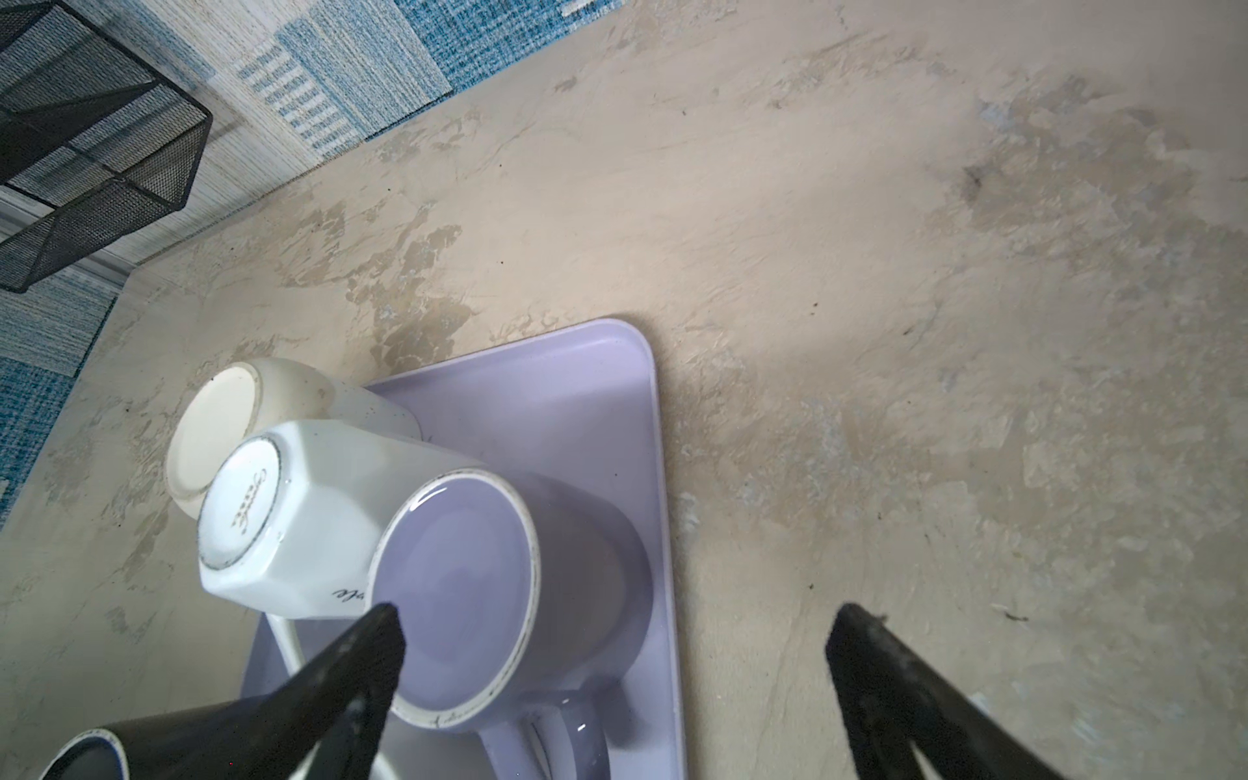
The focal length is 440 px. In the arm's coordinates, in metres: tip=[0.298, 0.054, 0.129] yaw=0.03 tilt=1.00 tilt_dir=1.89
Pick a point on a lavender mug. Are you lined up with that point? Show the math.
Lavender mug: pixel (509, 567)
Spot straight below the gripper: (718, 628)
Gap right in the picture: about -0.047 m
Gap up in the picture: about 0.016 m
Picture right, in the arm's axes = (cos(yaw), sin(yaw)) = (cos(0.03), sin(0.03)) = (1.000, 0.030)
Picture up, in the arm's axes = (-sin(yaw), cos(yaw)) = (-0.030, 1.000)
Move = gap right * picture right + gap up * picture up = -0.047 * (1.000, 0.030) + 0.016 * (-0.030, 1.000) = (-0.047, 0.015) m
Goal = tip + move = (0.298, 0.054) + (-0.047, 0.015) = (0.251, 0.069) m
Distance to move = sqrt((-0.047)^2 + 0.015^2) = 0.049 m
Lined up (within 0.02 m)? 0.049 >= 0.02, so no
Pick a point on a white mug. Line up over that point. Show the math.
White mug: pixel (266, 391)
Spot straight below the gripper: (718, 628)
Gap right in the picture: about -0.195 m
Gap up in the picture: about 0.099 m
Picture right, in the arm's axes = (cos(yaw), sin(yaw)) = (cos(0.03), sin(0.03)) = (1.000, 0.030)
Picture up, in the arm's axes = (-sin(yaw), cos(yaw)) = (-0.030, 1.000)
Move = gap right * picture right + gap up * picture up = -0.195 * (1.000, 0.030) + 0.099 * (-0.030, 1.000) = (-0.198, 0.093) m
Goal = tip + move = (0.298, 0.054) + (-0.198, 0.093) = (0.100, 0.147) m
Distance to move = sqrt((-0.198)^2 + 0.093^2) = 0.219 m
Lined up before the move (within 0.02 m)? 0.219 >= 0.02, so no
